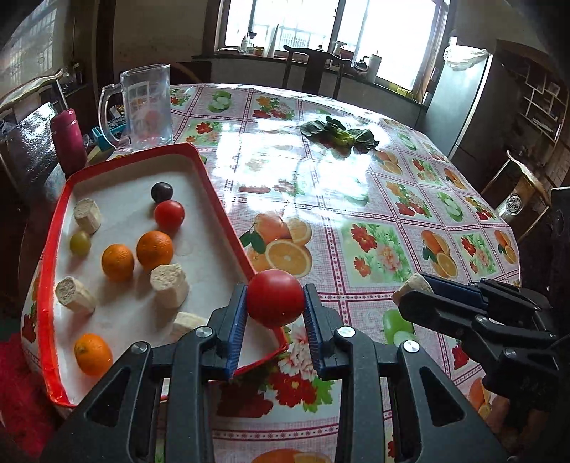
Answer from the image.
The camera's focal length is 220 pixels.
Report the depth value at the spot at (x=379, y=139). Report lengths in metres.
0.466 m
Report the depth value at the spot at (x=302, y=235). Report lengths in metres.
0.243 m
Report the depth value at the spot at (x=86, y=268). Report lengths in metres.
0.165 m
Report the depth value at the spot at (x=333, y=126). Report lengths in metres.
0.417 m
Report the depth value at the spot at (x=442, y=250). Report lengths in metres.
0.269 m
